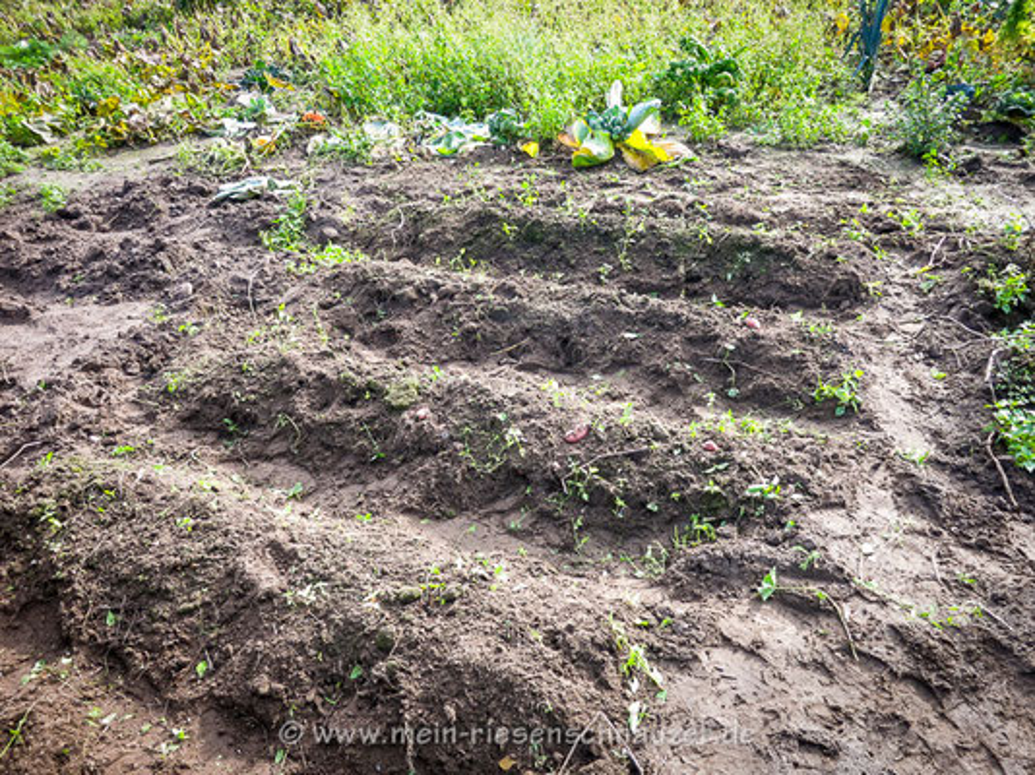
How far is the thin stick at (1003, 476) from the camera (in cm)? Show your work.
Edges: (988, 433), (1015, 509)
Real size ~ 28.5 cm
Size in pixels = sqrt((1015 - 988)**2 + (509 - 433)**2) = 81 px
Focal length ~ 670 px
Distance = focal length * real size / size in pixels = 670 * 28.5 / 81 = 235.7 cm
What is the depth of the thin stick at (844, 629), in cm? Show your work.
Edges: (827, 593), (856, 660)
Real size ~ 21.7 cm
Size in pixels = sqrt((856 - 827)**2 + (660 - 593)**2) = 73 px
Distance = focal length * real size / size in pixels = 670 * 21.7 / 73 = 199.2 cm
